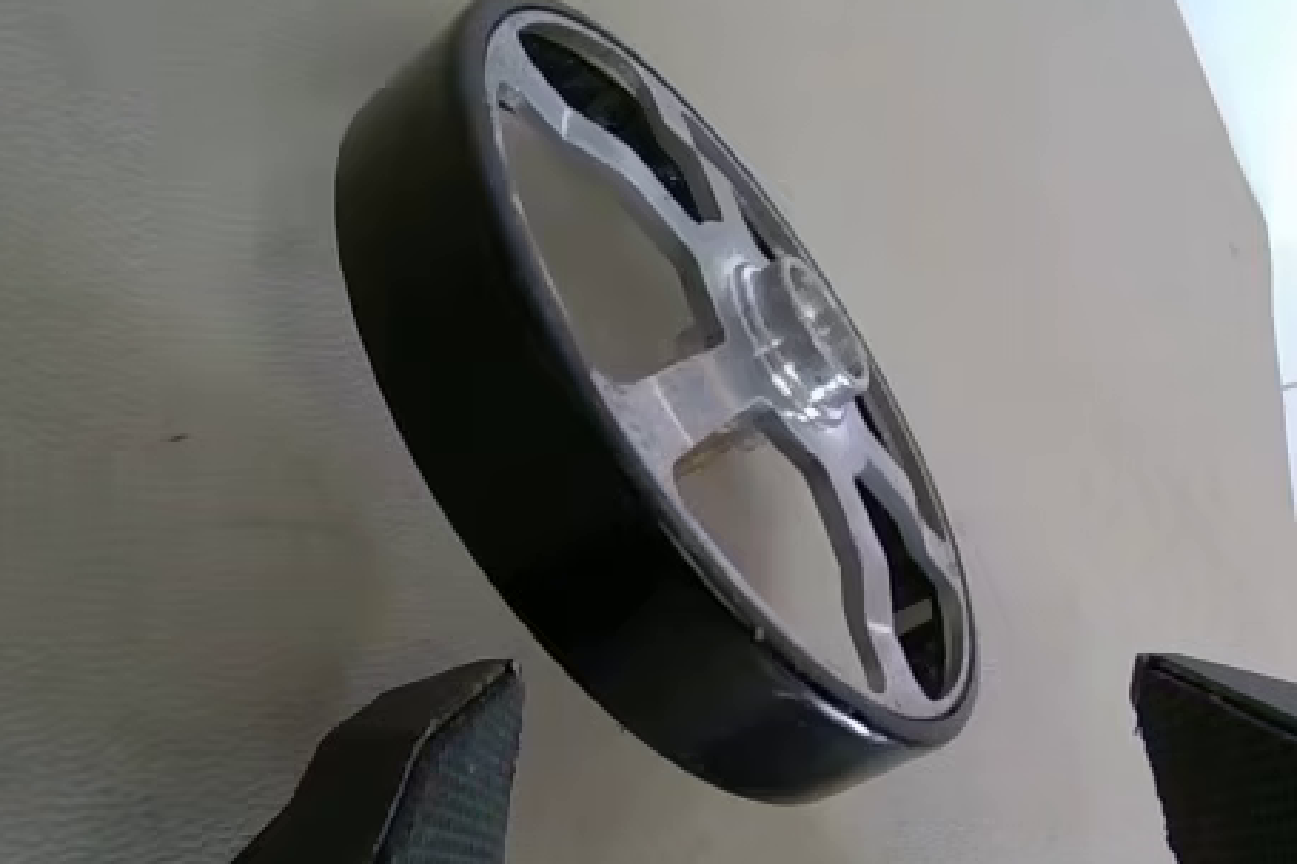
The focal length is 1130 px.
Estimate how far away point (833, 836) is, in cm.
16.5
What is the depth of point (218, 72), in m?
0.104
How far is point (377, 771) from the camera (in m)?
0.079
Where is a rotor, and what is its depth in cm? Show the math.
Position in the image: (662, 389)
Edges: (412, 63), (882, 767)
Apparent size = √((882 - 412)² + (767 - 63)²) = 846 px
Physical size ≈ 8.2 cm
Depth = focal length · physical size / apparent size = 1130 · 8.2 / 846 = 11.0 cm
